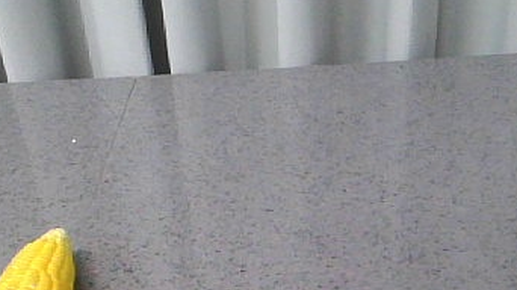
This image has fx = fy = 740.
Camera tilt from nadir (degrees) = 61
